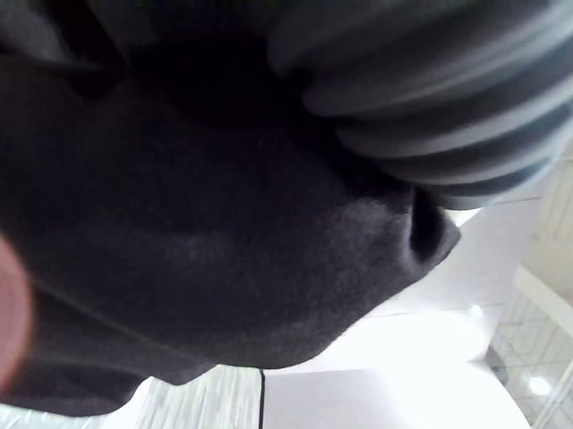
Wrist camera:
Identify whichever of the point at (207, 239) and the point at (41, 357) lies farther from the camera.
the point at (41, 357)
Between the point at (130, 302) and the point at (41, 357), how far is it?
approx. 5.6 cm
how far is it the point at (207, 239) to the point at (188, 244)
approx. 0.5 cm
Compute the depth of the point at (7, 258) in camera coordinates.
approx. 7.5 cm
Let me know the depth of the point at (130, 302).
approx. 7.6 cm
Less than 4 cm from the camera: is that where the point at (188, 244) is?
no
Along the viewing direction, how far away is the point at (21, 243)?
approx. 7.5 cm
